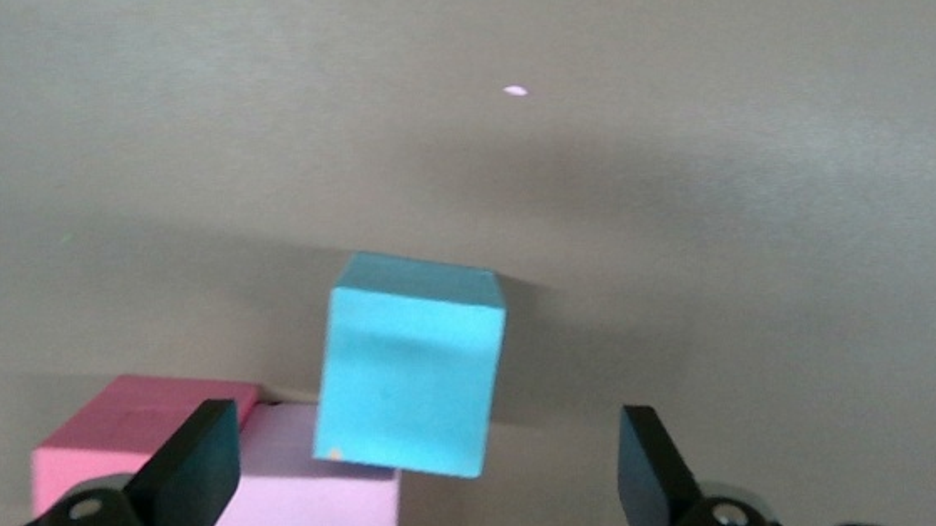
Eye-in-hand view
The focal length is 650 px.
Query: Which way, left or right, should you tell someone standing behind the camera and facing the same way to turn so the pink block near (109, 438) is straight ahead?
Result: Left
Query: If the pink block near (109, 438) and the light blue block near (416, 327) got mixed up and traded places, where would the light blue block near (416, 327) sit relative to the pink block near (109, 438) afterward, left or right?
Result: Left
